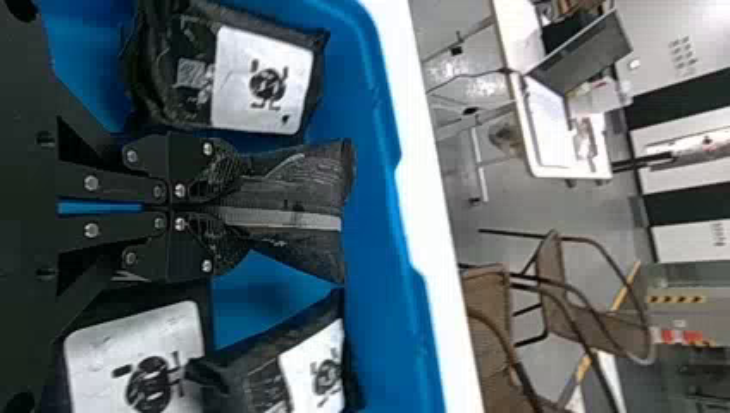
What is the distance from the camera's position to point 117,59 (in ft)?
0.687

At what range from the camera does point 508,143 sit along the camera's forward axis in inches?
54.02

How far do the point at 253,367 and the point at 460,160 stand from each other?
6.936 feet

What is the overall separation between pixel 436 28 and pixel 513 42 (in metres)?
1.448

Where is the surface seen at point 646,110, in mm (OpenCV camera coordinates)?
(5114, -1743, 6853)

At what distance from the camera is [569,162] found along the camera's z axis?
3.837 feet

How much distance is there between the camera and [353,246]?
0.287 m

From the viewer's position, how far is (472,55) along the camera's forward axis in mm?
2605

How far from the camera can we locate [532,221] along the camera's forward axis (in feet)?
9.676

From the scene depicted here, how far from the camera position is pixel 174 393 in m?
0.170

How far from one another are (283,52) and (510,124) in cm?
130.3

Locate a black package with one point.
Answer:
[298,203]

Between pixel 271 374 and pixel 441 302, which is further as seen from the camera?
pixel 441 302

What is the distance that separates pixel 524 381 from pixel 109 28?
3.163ft

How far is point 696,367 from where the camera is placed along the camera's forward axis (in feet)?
18.128

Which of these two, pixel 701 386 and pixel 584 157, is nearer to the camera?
pixel 584 157

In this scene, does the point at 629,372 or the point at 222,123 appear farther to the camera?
the point at 629,372

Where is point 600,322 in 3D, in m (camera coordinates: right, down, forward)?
(0.888, 0.455, 1.432)
